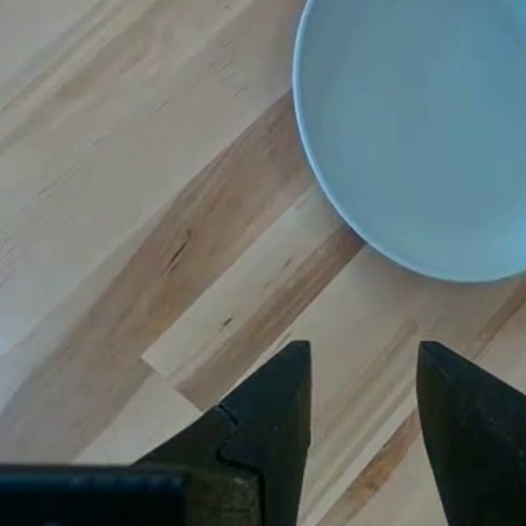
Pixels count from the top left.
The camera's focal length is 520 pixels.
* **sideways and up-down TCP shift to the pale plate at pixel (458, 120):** right: 7 centimeters, then up: 4 centimeters
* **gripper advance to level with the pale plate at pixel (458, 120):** 22 centimeters
